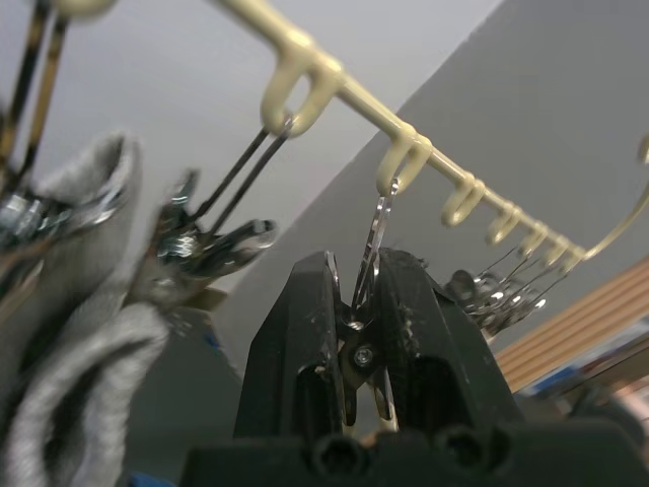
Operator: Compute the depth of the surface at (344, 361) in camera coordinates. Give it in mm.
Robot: 89 mm
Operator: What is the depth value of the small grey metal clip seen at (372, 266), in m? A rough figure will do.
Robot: 0.09 m
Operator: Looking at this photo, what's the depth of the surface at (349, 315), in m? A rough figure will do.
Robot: 0.09 m
